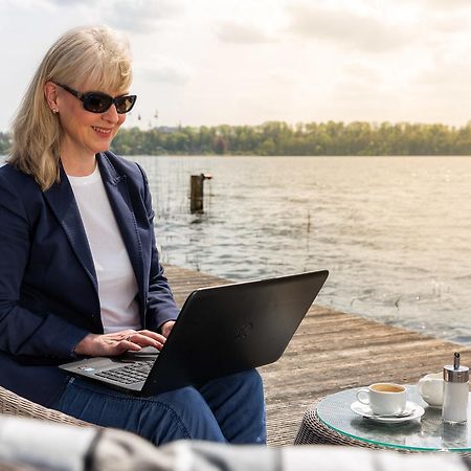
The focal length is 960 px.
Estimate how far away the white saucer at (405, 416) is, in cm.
211.4
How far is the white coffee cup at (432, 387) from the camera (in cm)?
218.2
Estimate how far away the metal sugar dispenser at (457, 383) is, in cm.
209.2
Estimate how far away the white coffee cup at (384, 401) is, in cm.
210.9
